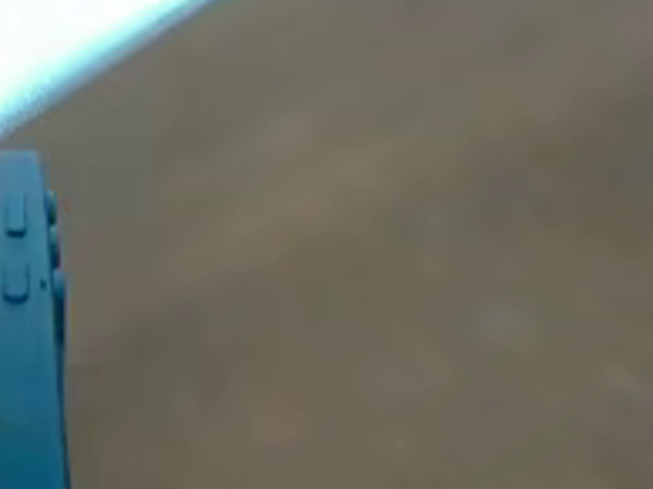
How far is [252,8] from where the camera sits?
1.719ft

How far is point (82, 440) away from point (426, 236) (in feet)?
0.599

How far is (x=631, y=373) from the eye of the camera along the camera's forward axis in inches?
15.69

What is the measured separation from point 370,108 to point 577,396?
0.148 m

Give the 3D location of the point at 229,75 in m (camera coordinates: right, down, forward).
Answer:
(-0.046, -0.079, 0.518)

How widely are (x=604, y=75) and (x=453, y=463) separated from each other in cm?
15.2

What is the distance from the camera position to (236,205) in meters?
0.494

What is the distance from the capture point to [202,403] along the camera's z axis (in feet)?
1.546

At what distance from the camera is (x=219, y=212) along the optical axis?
498 mm

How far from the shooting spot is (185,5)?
0.544 metres

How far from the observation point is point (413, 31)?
18.83 inches

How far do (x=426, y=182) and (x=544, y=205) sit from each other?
4.7 centimetres

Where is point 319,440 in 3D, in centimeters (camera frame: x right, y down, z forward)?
(-0.4, 7.8, 44.2)

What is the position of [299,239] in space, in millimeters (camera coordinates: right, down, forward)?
(-13, -2, 474)

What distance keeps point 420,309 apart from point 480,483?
70mm

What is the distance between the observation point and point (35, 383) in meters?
0.109

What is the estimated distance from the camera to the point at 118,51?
557 millimetres

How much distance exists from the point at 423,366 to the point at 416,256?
1.74 inches
